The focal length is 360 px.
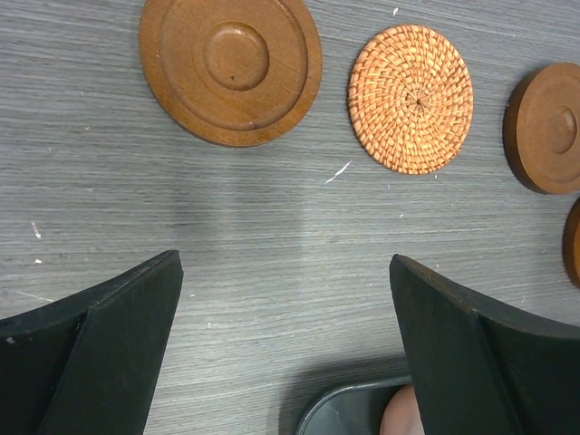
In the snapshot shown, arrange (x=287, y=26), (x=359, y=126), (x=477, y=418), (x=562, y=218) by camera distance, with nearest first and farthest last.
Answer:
1. (x=477, y=418)
2. (x=287, y=26)
3. (x=359, y=126)
4. (x=562, y=218)

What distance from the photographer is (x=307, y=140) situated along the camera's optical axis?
0.786 ft

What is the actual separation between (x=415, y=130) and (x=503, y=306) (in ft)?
0.632

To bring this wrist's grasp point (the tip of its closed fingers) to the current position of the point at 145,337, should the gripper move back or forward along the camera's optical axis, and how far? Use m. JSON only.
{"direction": "back", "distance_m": 0.038}

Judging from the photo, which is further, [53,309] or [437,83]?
[437,83]

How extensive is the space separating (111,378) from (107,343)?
0.41 inches

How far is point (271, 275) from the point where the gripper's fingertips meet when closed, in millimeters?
93

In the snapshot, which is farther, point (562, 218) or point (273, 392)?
point (562, 218)

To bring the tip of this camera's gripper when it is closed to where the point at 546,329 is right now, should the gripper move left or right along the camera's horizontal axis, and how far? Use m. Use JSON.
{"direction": "right", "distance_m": 0.054}

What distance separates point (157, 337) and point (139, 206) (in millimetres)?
110

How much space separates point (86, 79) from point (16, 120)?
0.138 feet

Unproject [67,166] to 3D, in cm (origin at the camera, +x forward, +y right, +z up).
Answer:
(19.7, -12.4, 2.9)

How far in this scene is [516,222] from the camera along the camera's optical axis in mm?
304

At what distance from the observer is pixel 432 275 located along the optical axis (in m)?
0.116

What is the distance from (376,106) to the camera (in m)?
0.247

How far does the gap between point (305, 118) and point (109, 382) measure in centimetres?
19.3

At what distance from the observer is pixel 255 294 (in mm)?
237

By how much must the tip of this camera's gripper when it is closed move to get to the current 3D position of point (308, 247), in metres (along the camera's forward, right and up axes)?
(0.097, 0.015, -0.003)

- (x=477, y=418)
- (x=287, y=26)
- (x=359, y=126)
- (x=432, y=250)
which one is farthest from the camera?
(x=432, y=250)

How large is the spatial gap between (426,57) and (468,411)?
244 mm

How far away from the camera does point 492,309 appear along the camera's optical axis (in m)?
0.087

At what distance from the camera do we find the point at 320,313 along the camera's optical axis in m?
0.253

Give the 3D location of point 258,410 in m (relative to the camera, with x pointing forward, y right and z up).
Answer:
(0.245, -0.022, -0.133)

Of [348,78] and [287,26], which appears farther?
[348,78]

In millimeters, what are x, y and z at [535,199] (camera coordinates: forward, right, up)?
(309, 215, 17)

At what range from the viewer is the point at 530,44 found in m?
0.293

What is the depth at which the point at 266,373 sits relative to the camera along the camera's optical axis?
0.802ft
